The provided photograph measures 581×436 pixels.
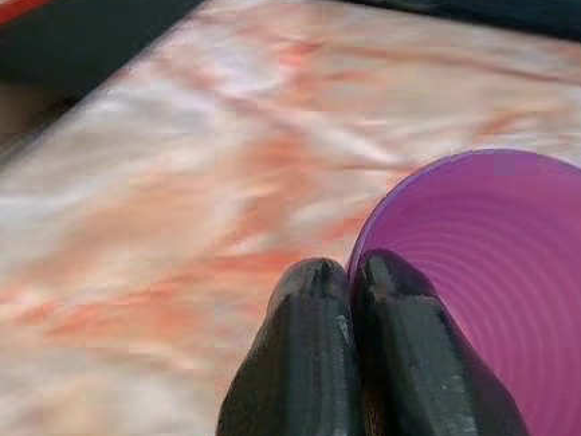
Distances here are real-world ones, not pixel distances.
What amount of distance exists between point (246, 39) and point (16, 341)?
1.399ft

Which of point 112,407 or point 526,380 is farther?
point 112,407

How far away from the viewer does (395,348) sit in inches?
2.60

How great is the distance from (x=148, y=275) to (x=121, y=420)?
8.8 centimetres

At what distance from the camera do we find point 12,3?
0.649m

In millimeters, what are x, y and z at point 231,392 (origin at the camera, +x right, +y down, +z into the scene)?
(-7, 22, 69)

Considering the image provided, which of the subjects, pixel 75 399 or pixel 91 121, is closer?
pixel 75 399

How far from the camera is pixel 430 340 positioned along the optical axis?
0.217 ft

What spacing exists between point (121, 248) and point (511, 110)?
15.03 inches

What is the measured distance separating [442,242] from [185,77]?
412 millimetres

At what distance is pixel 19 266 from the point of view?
11.61 inches

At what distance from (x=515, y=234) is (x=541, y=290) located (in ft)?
0.050

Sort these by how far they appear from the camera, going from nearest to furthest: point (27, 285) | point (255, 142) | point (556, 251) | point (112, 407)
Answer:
1. point (556, 251)
2. point (112, 407)
3. point (27, 285)
4. point (255, 142)

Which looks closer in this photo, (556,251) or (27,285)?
(556,251)

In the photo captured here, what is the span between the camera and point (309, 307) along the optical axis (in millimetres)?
72

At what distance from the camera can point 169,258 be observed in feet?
1.017

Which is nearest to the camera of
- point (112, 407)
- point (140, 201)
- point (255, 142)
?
point (112, 407)

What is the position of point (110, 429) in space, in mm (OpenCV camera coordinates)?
(-74, 87, 224)

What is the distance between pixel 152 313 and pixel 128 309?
0.50 inches

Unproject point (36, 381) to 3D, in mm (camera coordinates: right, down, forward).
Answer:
(-111, 72, 239)

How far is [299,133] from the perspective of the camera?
437 mm

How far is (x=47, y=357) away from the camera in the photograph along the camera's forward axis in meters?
0.250

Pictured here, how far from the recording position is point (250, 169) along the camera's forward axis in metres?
0.388
